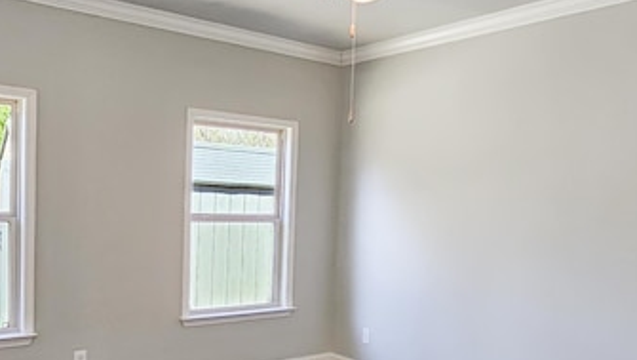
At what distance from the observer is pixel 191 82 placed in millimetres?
4506

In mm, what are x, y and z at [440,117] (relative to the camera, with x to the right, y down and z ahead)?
(872, -442, 4510)

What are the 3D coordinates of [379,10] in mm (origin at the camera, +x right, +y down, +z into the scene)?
(394, -1086, 4128)

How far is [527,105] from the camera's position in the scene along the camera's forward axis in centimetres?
396

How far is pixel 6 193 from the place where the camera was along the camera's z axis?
12.4 ft

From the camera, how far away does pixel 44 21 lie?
3.89m

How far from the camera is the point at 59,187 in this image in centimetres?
392

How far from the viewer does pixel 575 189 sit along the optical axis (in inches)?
145

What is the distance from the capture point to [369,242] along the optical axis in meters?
5.03

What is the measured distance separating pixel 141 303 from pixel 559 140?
2.93 meters

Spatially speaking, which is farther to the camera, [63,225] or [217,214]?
[217,214]

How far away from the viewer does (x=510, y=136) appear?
4048 millimetres

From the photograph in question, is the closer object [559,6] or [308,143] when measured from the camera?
[559,6]

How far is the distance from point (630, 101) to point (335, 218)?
100 inches

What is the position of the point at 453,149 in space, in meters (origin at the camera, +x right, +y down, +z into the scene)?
(0.95, -0.21, 4.41)

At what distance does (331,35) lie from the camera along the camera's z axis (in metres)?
4.79

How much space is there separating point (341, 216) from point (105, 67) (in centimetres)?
223

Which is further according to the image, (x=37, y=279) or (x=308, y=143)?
(x=308, y=143)

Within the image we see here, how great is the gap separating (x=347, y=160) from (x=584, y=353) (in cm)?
246

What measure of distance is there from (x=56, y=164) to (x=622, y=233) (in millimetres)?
3381

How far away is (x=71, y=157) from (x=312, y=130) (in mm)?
1965
